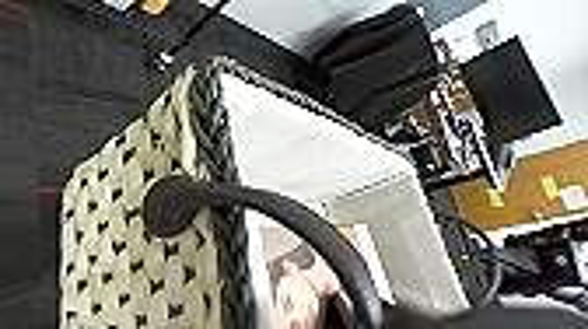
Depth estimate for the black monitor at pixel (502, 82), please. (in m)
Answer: 1.852 meters
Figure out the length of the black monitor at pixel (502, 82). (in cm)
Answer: 55.6 centimeters
